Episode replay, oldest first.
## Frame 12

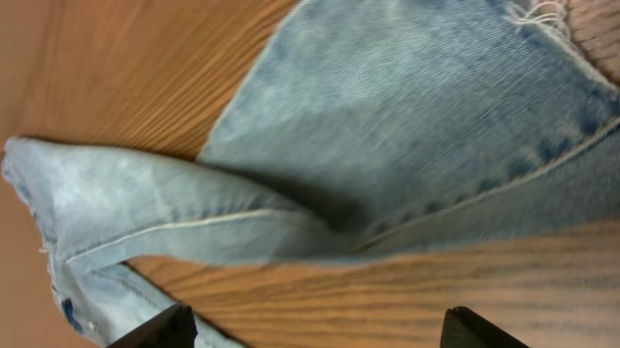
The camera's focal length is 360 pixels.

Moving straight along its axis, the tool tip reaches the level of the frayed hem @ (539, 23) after 3.7cm.
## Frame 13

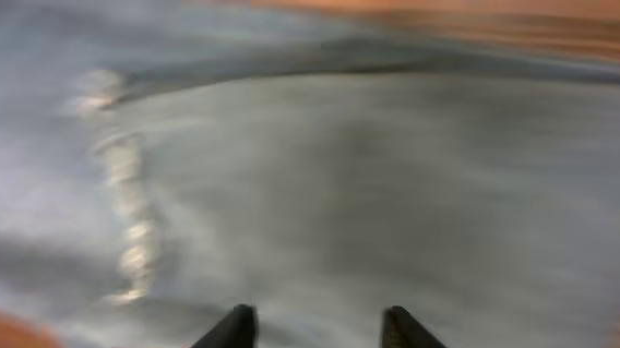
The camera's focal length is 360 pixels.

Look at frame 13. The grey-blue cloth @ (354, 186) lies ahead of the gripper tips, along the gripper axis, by 10.3cm.
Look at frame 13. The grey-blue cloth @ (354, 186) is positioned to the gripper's right.
